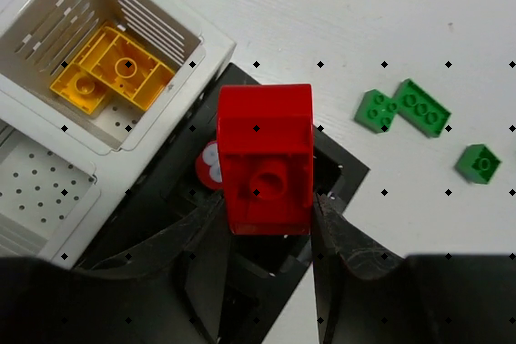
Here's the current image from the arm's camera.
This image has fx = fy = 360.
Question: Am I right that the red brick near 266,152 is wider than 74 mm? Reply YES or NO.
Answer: NO

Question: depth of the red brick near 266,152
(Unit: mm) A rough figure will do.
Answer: The camera is 122 mm from the red brick near 266,152.

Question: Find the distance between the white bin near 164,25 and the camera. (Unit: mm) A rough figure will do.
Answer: The depth is 207 mm.

